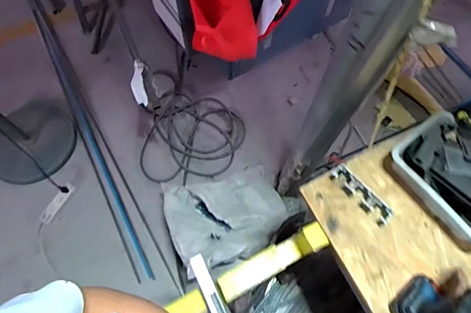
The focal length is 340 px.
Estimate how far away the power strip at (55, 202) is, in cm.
163.0
